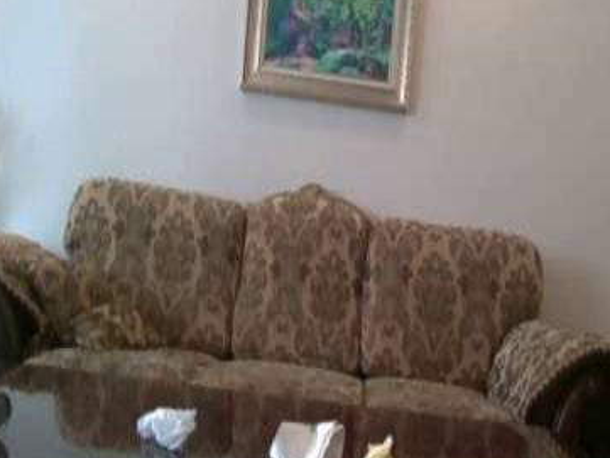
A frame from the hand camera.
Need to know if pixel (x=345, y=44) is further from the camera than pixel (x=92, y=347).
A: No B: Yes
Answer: B
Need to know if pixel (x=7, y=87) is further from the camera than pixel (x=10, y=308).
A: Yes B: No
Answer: A
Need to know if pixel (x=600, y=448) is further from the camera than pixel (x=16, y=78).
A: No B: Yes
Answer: A
